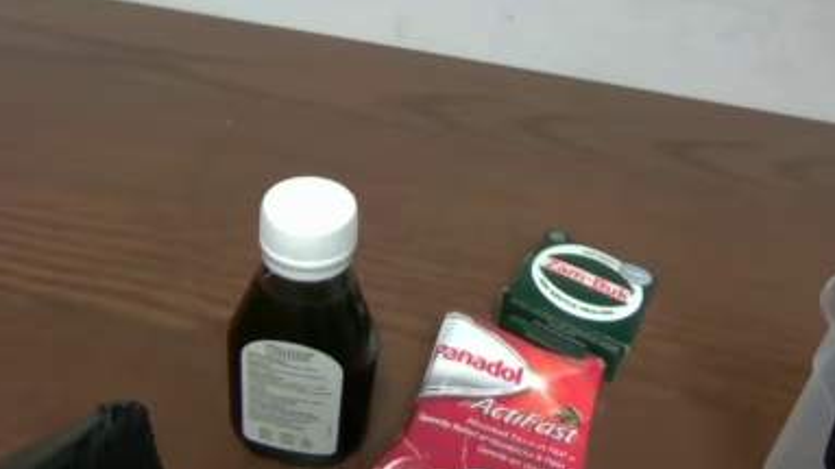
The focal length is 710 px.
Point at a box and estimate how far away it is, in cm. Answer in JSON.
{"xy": [574, 299], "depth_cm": 33.1}
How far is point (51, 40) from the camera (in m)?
0.520
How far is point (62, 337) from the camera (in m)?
0.299
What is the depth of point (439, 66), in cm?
59.1
